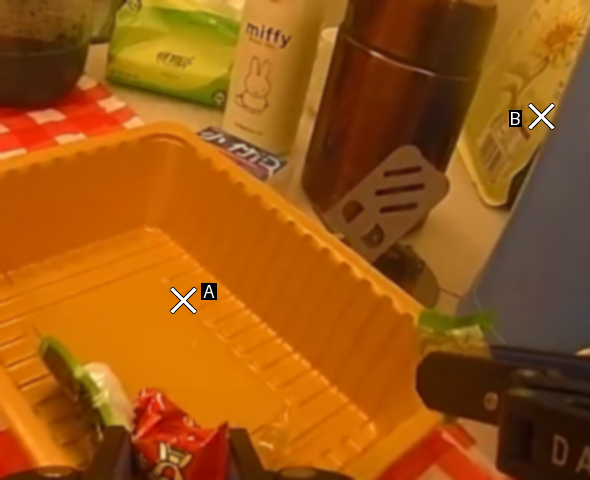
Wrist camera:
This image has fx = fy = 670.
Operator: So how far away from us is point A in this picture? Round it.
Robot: 16 inches
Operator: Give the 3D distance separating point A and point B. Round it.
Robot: 15 inches
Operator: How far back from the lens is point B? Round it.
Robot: 23 inches
